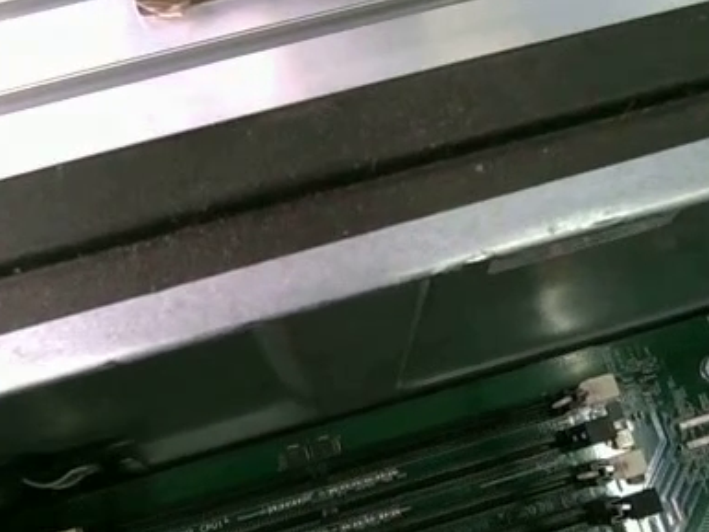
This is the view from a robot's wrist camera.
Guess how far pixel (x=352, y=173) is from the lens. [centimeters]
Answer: 6.4 centimeters.
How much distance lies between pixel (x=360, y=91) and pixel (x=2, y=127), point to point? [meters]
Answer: 0.232 meters.
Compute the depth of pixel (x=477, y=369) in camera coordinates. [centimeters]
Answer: 20.4 centimeters.
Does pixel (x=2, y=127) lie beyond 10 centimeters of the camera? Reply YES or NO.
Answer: YES.
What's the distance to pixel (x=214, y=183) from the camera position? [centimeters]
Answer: 6.3 centimeters.
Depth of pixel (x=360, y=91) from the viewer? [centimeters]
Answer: 6.5 centimeters.
